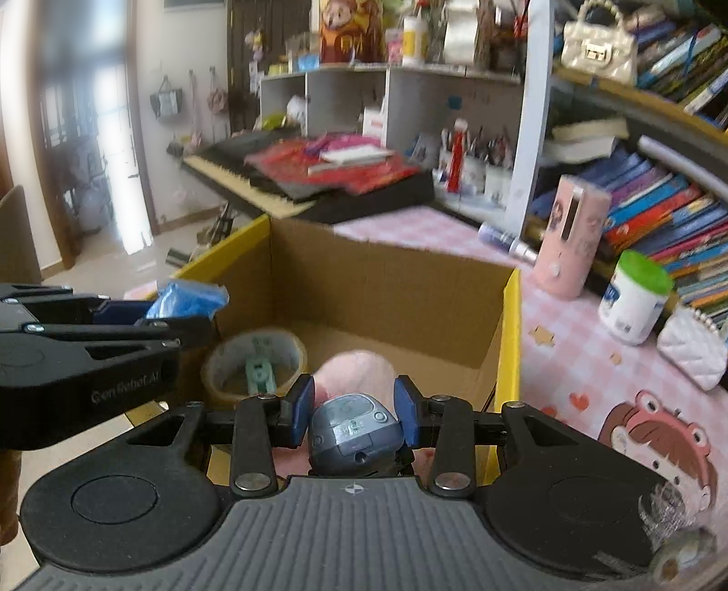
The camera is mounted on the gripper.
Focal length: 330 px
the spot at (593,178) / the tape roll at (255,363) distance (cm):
60.0
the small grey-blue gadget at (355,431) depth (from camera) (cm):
10.7
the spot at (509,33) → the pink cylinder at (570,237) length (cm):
45.5
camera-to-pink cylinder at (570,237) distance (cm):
38.4
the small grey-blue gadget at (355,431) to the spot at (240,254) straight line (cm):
22.7
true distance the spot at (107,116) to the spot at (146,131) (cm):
109.9
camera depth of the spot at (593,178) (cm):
45.7
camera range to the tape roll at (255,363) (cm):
29.7
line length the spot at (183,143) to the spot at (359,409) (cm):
261.1
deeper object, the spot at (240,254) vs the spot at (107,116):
spot at (107,116)
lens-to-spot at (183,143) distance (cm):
207.6
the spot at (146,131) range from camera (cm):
188.4
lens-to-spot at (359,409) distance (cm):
11.4
